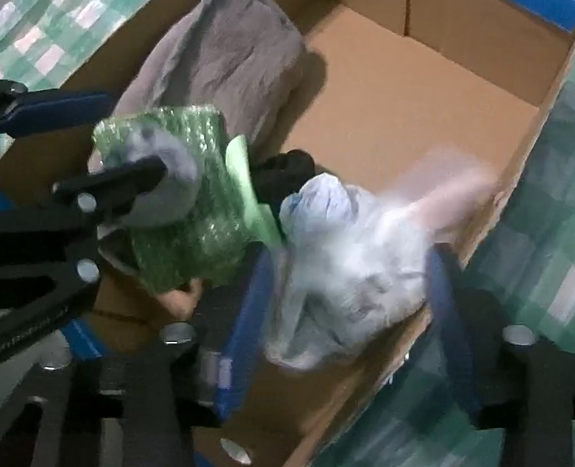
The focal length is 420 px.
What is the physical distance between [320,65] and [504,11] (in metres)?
0.150

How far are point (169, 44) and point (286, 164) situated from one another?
10.5cm

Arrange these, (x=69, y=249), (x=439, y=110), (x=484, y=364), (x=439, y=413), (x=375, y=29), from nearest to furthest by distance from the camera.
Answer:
(x=484, y=364), (x=69, y=249), (x=439, y=413), (x=439, y=110), (x=375, y=29)

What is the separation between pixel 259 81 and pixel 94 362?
22.3 centimetres

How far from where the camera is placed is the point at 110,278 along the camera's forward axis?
0.895 ft

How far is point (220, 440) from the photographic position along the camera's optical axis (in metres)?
0.200

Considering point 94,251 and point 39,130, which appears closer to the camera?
point 94,251

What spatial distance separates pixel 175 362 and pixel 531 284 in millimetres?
226

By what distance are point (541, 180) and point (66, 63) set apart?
1.482 ft

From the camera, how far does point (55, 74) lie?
378 mm

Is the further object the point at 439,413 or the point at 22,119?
the point at 439,413

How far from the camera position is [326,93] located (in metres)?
0.304

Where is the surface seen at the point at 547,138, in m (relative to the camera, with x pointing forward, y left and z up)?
(0.249, -0.181, 0.060)

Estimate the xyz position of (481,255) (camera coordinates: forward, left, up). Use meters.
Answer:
(0.243, -0.119, -0.017)

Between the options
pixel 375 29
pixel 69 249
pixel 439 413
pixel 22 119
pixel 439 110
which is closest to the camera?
pixel 69 249

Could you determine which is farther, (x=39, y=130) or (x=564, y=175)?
(x=564, y=175)

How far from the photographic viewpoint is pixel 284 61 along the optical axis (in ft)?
0.882

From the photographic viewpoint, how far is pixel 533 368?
0.212 feet

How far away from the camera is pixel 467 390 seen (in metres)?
0.072

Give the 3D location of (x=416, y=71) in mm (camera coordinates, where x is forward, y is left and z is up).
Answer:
(294, -98, 123)

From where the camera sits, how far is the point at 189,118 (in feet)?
0.798

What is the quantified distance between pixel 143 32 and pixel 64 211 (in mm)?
156

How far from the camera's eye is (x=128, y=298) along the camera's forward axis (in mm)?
274
